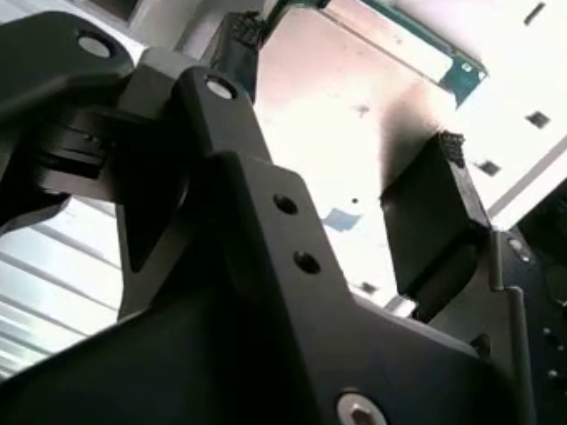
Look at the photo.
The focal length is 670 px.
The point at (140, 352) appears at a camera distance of 7cm.
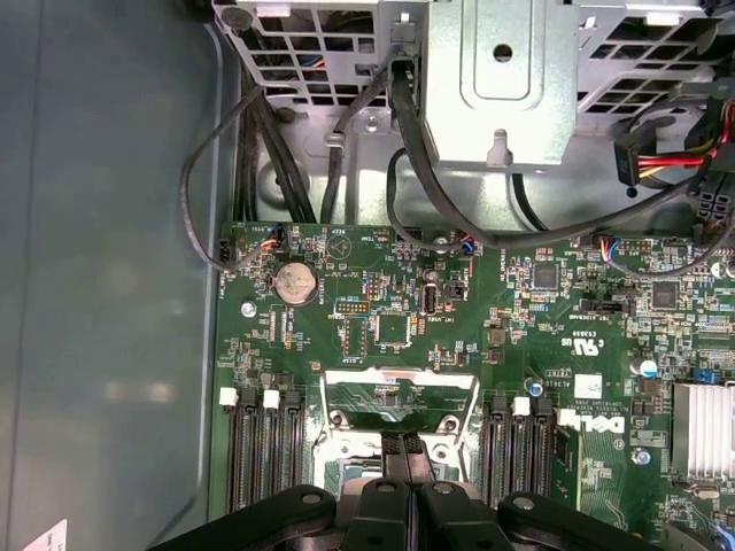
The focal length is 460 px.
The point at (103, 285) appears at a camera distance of 14cm.
